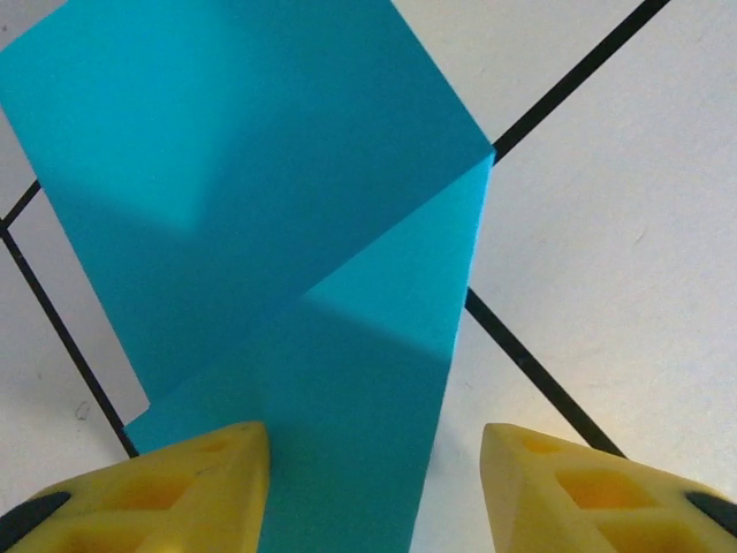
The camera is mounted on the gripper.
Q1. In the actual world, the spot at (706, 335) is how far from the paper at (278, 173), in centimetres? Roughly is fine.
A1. 9

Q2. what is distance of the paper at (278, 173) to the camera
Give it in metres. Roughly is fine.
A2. 0.10

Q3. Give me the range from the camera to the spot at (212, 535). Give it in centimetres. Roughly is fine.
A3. 6

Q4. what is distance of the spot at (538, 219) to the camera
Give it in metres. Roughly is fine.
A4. 0.10

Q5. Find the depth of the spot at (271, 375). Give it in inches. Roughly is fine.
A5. 4

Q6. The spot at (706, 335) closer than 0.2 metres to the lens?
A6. yes

